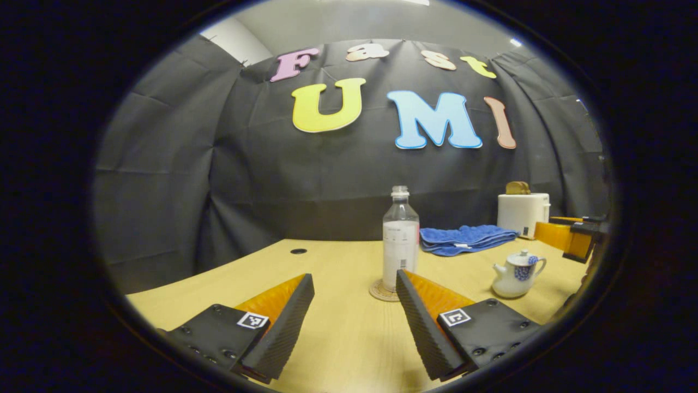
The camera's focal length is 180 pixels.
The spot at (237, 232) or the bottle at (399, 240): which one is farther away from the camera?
the spot at (237, 232)
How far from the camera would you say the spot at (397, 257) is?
26.6 cm
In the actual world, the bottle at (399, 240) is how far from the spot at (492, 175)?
62.3 cm
